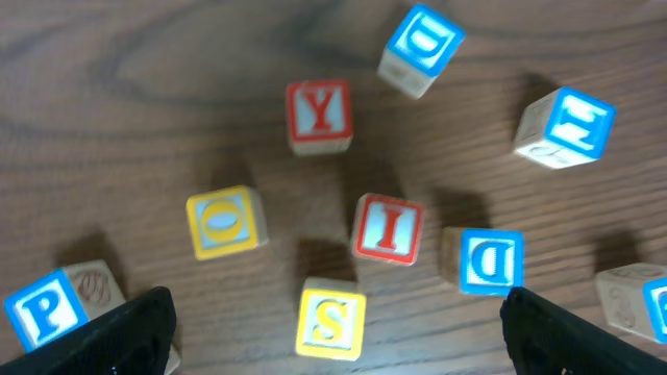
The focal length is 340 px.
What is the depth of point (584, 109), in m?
0.169
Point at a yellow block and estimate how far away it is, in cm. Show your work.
Pixel: (221, 214)
Edge pixels: (189, 229), (255, 216)
Apparent span = sqrt((255 - 189)**2 + (229 - 216)**2) = 67 px
Physical span ~ 3.1 cm
Depth = focal length * physical span / apparent span = 340 * 3.1 / 67 = 15.7 cm
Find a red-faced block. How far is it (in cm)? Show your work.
Pixel: (390, 217)
Edge pixels: (355, 223), (420, 235)
Apparent span = sqrt((420 - 355)**2 + (235 - 223)**2) = 66 px
Physical span ~ 3.2 cm
Depth = focal length * physical span / apparent span = 340 * 3.2 / 66 = 16.5 cm
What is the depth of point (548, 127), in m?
0.169
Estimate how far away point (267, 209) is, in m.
0.190
